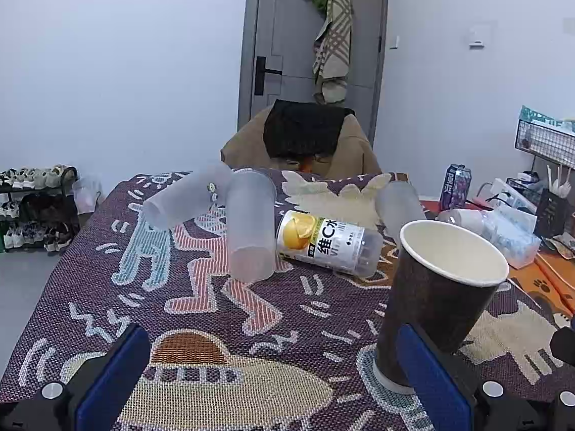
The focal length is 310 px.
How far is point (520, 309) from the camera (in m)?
0.328
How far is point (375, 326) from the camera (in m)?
0.312
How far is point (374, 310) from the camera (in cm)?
33.7
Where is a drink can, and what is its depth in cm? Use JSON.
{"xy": [458, 175], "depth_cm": 60.6}
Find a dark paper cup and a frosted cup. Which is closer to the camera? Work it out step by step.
Dark paper cup: pixel (447, 282), depth ~ 16.6 cm
Frosted cup: pixel (250, 196), depth ~ 44.6 cm
Depths: 16.6 < 44.6
Answer: dark paper cup
